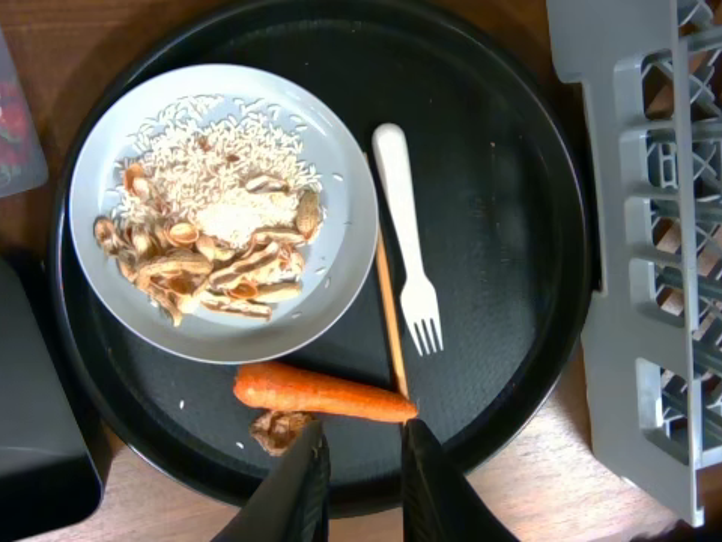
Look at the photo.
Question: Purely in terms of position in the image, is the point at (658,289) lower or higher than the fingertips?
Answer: higher

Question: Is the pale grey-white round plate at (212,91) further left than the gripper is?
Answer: yep

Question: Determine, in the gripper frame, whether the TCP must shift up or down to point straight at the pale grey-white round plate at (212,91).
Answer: up

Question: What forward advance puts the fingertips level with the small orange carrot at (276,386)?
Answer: approximately 7.2 inches

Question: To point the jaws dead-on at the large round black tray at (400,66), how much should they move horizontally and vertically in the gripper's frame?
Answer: right by 0.8 inches, then up by 2.1 inches

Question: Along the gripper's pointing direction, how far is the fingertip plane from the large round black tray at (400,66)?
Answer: approximately 10.8 inches

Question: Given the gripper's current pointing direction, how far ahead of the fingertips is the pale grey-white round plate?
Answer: approximately 9.7 inches

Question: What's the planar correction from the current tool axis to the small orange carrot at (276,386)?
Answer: left by 2.4 inches, then down by 5.4 inches

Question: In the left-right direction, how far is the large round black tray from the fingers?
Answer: right by 0.8 inches

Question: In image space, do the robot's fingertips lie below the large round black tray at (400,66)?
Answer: yep

